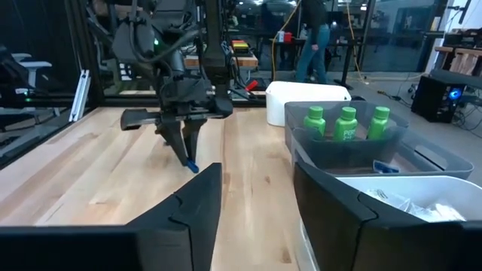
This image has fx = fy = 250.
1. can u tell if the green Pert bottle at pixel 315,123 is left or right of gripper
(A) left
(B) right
B
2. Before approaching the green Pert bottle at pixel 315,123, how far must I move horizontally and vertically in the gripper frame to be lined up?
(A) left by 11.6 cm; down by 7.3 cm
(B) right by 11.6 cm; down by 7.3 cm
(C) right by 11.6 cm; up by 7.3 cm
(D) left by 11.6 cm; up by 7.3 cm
B
